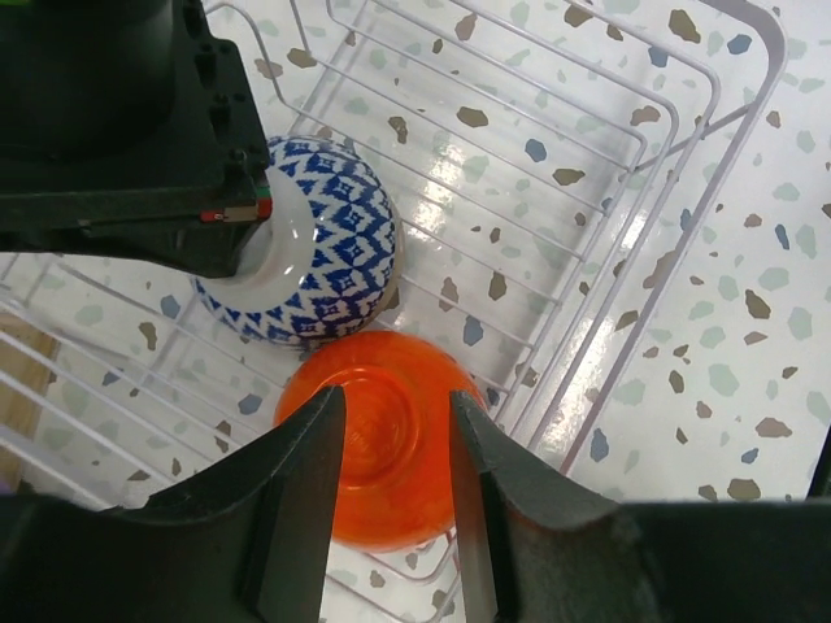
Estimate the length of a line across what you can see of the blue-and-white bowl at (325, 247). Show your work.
Actual size ≈ 10.2 cm
Edge pixels: (263, 339), (361, 160)
Apparent size = √((361 - 263)² + (339 - 160)²) = 204 px
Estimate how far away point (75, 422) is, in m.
0.291
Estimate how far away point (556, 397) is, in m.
0.306
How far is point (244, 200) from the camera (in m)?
0.137
